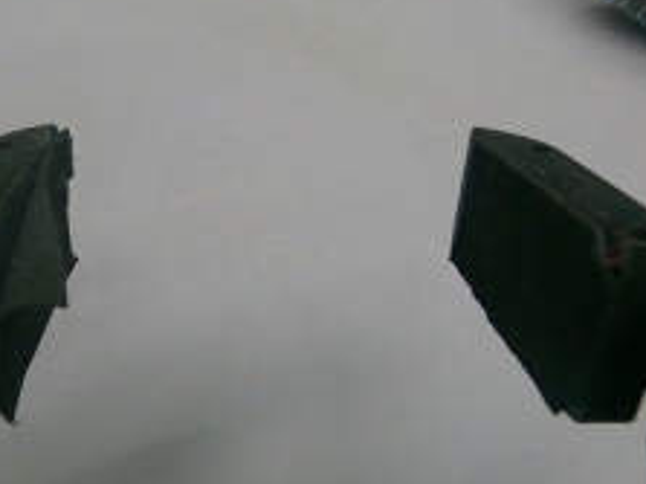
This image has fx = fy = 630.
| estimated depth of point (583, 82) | 0.271 m |
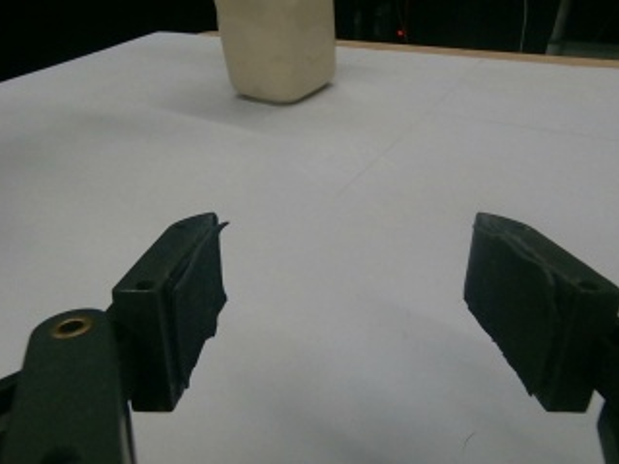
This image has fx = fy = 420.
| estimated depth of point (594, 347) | 0.071 m |
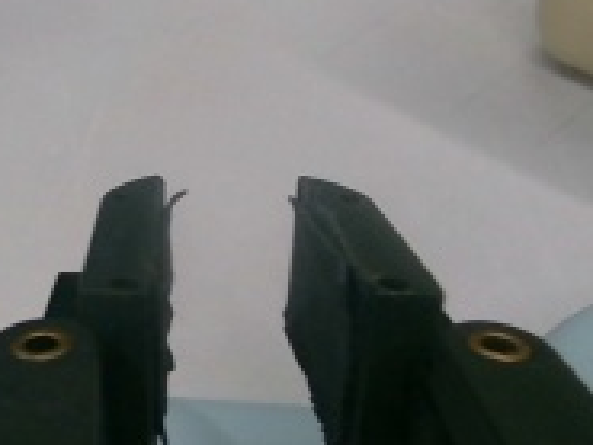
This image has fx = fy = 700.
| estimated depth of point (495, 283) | 0.192 m |
